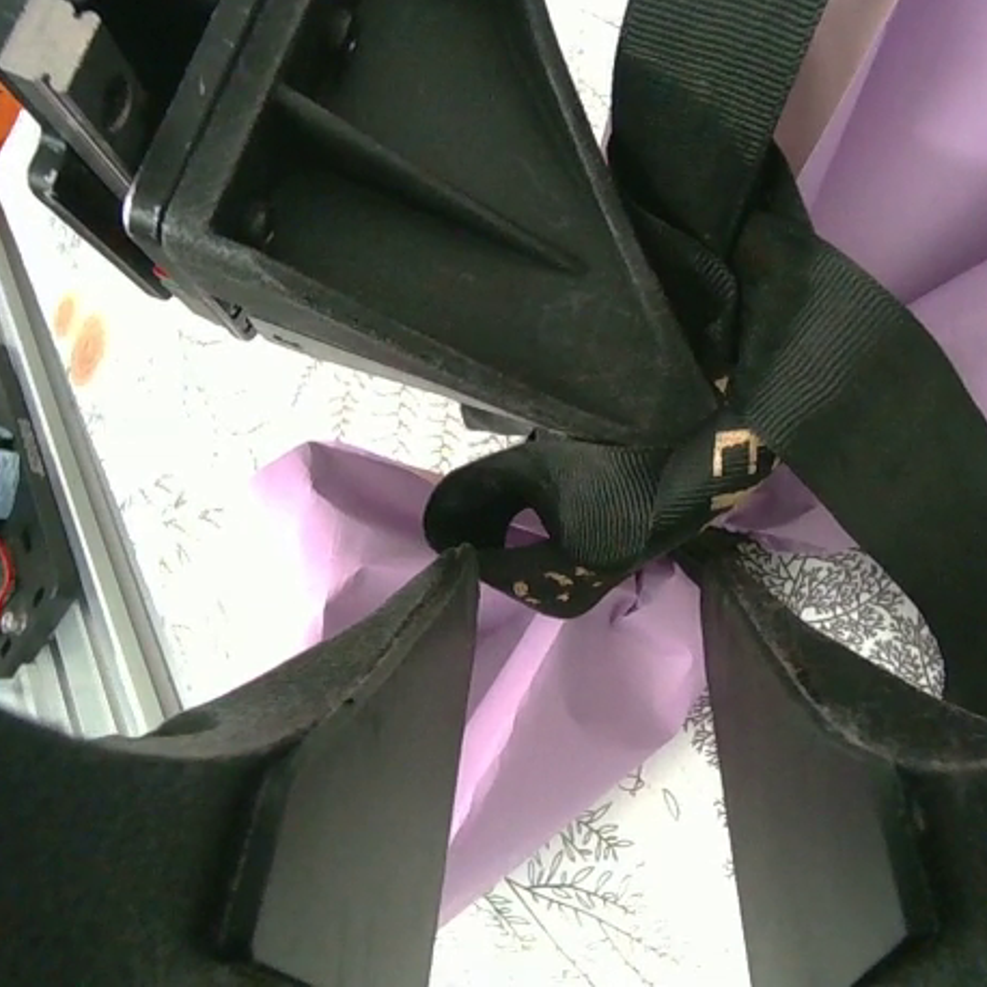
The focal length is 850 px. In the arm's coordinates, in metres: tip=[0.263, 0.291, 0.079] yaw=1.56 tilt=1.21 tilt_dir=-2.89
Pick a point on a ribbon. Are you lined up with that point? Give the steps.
Ribbon: pixel (647, 492)
Going straight down, the gripper lands at: (587, 575)
Offset right in the image ≈ 0.017 m
Offset up in the image ≈ 0.012 m
Image right, in the arm's axes = (cos(yaw), sin(yaw)) = (cos(1.56), sin(1.56)) = (0.011, 1.000)
Image up, in the arm's axes = (-sin(yaw), cos(yaw)) = (-1.000, 0.011)
Move = offset right × image right + offset up × image up = 0.017 × (0.011, 1.000) + 0.012 × (-1.000, 0.011) = (-0.012, 0.017) m
Goal = tip + move = (0.263, 0.291) + (-0.012, 0.017) = (0.251, 0.308) m
Length of the move = √((-0.012)² + 0.017²) = 0.021 m
Lined up (within 0.02 m)? 0.021 ≥ 0.02, so no
